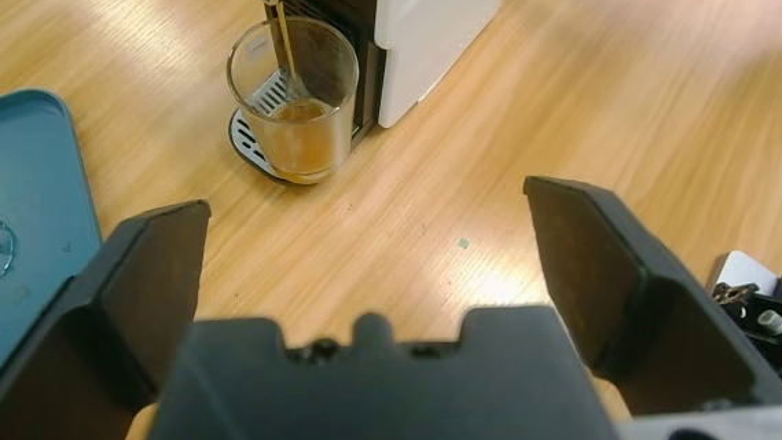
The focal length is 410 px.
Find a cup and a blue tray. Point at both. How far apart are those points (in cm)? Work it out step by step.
Cup: at (301, 128), depth ≈ 23.5 cm
Blue tray: at (4, 226), depth ≈ 29.6 cm
Difference in the image plane ≈ 23.3 cm
Depth difference = 29.6 − 23.5 = 6.1 cm
Straight-line distance = √(difference in the image plane² + depth difference²) = √(23.3² + 6.1²) = 24.1 cm
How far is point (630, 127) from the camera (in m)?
0.355
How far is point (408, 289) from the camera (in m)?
0.300
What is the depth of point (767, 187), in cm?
34.2
